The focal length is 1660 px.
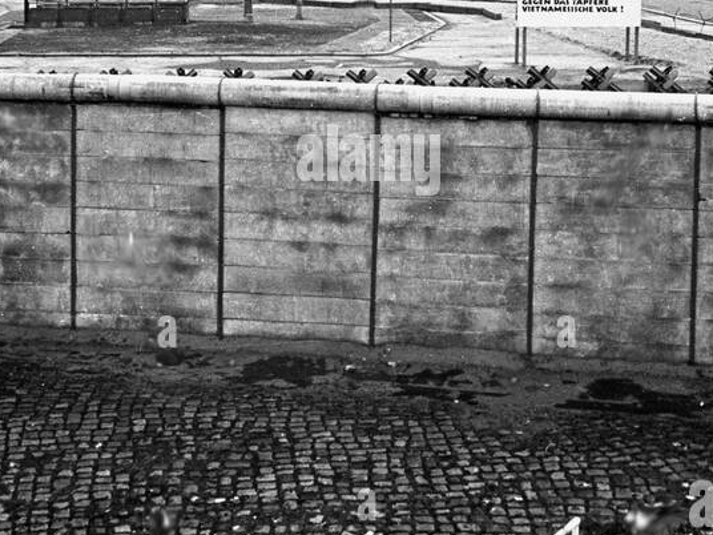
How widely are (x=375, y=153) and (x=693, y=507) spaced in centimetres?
681

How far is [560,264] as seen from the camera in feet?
58.8

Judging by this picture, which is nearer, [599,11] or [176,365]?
[176,365]

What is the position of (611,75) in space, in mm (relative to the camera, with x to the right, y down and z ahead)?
(5111, -3857, 33121)

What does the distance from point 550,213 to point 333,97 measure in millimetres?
2712

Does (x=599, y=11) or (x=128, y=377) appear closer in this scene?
(x=128, y=377)

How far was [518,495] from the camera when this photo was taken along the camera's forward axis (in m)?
13.1

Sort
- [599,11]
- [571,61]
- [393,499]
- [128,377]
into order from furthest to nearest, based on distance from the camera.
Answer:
[571,61] > [599,11] > [128,377] > [393,499]

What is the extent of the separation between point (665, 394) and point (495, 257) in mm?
2581

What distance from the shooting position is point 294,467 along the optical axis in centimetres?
1376

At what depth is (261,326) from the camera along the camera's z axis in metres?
18.5

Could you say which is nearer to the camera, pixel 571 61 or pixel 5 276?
pixel 5 276

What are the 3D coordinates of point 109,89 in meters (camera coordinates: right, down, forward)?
(-2.77, -2.00, 18.60)

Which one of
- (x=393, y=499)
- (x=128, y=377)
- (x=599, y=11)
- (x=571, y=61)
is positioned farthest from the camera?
(x=571, y=61)

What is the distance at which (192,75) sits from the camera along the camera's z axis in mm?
22875

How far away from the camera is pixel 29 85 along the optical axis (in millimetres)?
18775

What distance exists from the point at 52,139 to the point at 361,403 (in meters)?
5.40

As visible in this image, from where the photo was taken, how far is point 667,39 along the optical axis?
172 ft

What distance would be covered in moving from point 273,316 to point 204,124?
7.50 feet

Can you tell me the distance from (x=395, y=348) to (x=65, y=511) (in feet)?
20.4

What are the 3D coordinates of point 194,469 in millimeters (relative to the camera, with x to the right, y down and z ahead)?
(-1329, 1656, 13685)

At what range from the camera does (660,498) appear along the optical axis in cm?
1303

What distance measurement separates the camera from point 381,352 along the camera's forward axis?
59.3ft
